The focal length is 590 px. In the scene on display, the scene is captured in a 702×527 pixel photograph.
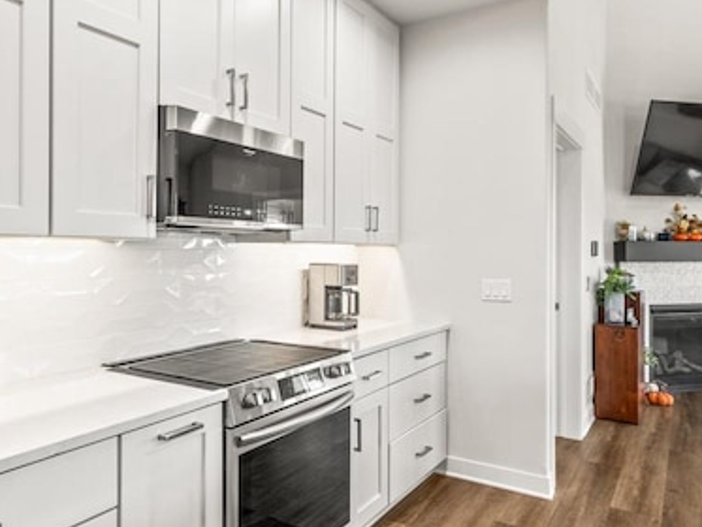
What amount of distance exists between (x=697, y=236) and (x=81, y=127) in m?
5.76

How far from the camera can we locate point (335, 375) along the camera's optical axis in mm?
2355

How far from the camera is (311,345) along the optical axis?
265 centimetres

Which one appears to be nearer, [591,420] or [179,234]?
[179,234]

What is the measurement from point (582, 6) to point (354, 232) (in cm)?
277

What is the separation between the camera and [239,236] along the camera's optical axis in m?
2.67

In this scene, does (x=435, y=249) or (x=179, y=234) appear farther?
(x=435, y=249)

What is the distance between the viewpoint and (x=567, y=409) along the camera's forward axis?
14.3 ft

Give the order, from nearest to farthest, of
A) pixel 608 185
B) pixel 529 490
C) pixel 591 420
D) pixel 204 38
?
pixel 204 38, pixel 529 490, pixel 591 420, pixel 608 185

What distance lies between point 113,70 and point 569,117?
9.76ft

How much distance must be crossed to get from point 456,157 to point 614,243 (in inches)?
118

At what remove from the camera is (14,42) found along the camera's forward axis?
1519 mm

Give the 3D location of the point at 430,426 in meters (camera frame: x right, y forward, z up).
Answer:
(0.43, 3.32, -0.89)

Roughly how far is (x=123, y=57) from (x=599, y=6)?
4.84 metres

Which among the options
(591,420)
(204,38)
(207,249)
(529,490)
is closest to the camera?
(204,38)

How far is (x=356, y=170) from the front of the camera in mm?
3191

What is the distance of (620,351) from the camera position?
15.2ft

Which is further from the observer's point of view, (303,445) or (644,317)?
(644,317)

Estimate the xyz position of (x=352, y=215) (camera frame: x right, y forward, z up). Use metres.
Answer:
(0.01, 3.17, 0.26)

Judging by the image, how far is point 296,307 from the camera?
325 centimetres

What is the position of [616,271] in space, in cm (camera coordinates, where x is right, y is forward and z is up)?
(212, 487, -6)

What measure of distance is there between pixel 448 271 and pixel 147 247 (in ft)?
5.98

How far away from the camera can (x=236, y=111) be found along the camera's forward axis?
2293 mm
